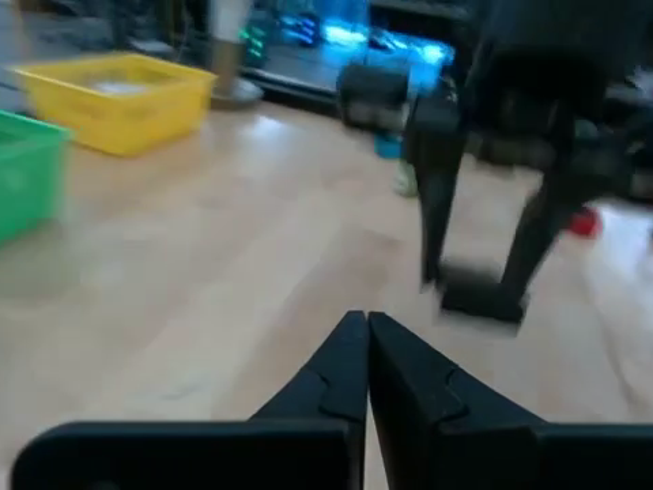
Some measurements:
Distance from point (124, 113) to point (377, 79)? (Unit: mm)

244

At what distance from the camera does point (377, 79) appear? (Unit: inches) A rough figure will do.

9

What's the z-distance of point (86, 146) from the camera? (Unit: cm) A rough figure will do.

39

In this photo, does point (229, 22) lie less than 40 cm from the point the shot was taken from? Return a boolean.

False

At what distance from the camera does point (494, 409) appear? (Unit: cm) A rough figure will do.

6

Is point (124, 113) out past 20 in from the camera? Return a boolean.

False

